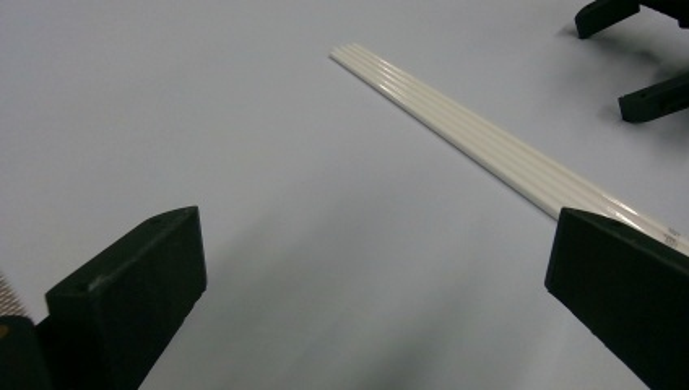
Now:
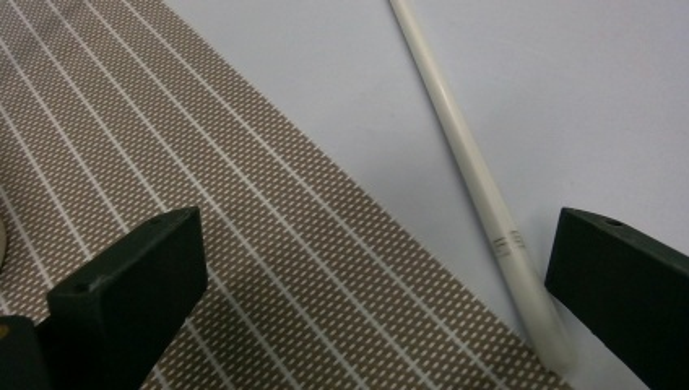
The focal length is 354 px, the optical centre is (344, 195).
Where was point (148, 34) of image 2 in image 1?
out of view
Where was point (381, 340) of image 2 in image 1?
out of view
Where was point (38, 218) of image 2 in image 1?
out of view
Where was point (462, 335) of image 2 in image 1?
out of view
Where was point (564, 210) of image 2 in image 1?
on the gripper
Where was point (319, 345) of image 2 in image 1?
out of view
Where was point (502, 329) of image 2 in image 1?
out of view
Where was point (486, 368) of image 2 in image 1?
out of view
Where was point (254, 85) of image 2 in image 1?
hidden
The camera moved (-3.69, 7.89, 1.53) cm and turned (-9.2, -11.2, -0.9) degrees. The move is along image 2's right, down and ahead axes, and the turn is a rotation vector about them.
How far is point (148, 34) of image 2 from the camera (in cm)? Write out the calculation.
Match in image 1: out of view, so can't triangulate
Estimated depth ≈ 14.9 cm
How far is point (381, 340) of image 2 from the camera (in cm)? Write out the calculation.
Match in image 1: out of view, so can't triangulate
Estimated depth ≈ 9.4 cm
